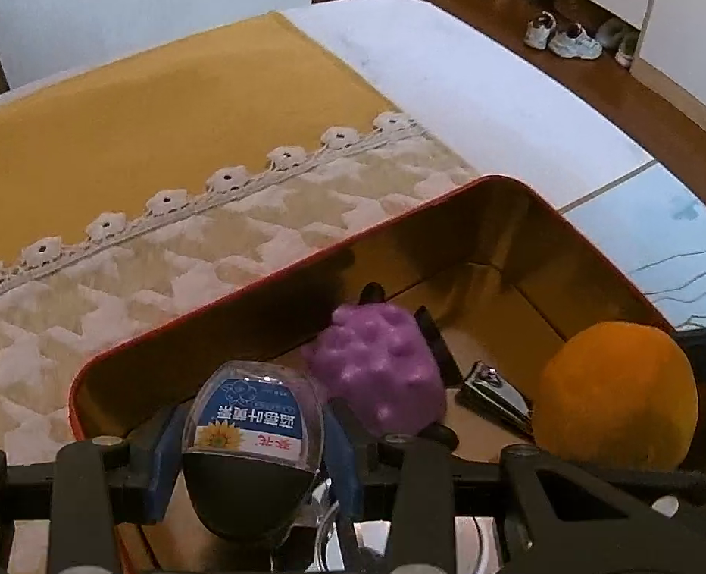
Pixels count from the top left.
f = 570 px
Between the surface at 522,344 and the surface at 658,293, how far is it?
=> 9.3 cm
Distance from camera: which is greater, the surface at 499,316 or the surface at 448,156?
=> the surface at 448,156
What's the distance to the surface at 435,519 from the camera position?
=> 7.6 cm
